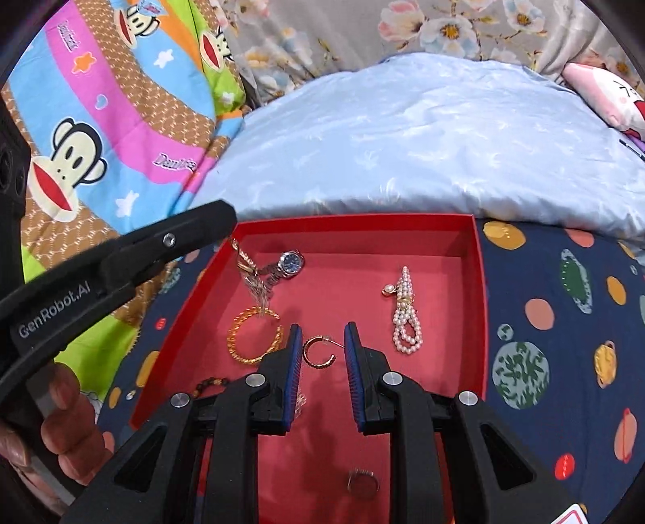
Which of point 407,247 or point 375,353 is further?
point 407,247

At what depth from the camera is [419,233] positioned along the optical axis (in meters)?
0.201

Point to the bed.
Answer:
(564, 323)

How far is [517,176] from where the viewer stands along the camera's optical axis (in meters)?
0.199

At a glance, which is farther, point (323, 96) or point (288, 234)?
point (323, 96)

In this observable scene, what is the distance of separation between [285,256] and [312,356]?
0.102m

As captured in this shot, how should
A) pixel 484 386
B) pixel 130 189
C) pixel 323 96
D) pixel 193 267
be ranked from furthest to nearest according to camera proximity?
pixel 323 96, pixel 130 189, pixel 193 267, pixel 484 386

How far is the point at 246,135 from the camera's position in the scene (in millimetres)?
552

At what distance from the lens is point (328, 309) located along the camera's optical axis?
0.217m

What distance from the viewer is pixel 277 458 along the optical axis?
144 mm

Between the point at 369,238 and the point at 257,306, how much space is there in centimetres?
12.7

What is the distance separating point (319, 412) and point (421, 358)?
0.084m

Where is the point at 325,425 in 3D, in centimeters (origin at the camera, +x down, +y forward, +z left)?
(10.9, 15.4, -0.1)

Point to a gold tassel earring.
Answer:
(252, 278)

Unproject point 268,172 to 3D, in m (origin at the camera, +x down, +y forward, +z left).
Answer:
(-0.148, 0.349, 0.083)

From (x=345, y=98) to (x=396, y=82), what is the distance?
7.42 inches

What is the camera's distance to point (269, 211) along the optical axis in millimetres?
294

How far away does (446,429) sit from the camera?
0.212ft

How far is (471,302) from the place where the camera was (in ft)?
0.518

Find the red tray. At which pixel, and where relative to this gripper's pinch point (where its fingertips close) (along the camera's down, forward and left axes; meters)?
(480,306), offset (-0.015, 0.002, -0.095)
